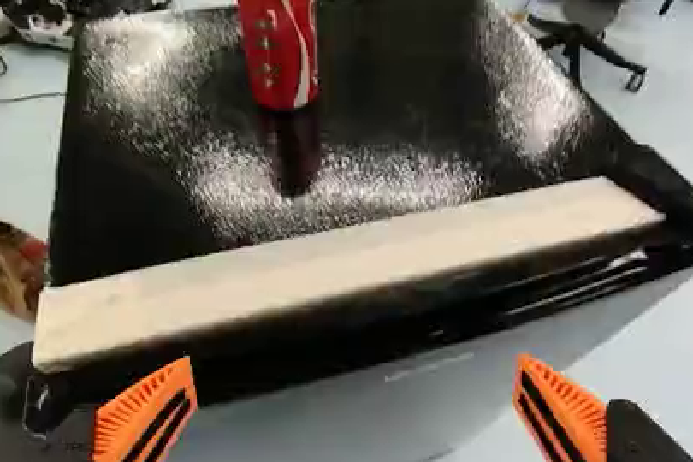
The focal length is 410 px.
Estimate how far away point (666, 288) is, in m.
0.317
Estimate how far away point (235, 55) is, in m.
0.408
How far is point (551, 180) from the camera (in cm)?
32.3
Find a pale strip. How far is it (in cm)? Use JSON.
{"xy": [91, 320], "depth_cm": 24.1}
